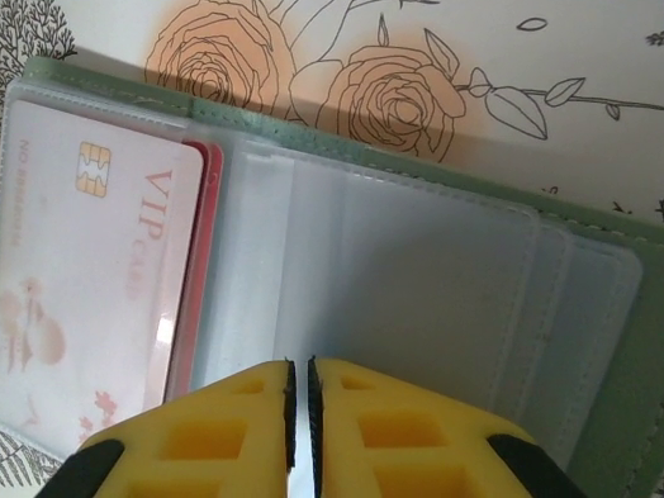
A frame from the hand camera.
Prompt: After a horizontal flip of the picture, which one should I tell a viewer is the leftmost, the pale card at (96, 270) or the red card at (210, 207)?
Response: the red card

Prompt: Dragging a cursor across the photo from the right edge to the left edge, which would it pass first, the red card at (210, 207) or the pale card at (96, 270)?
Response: the red card

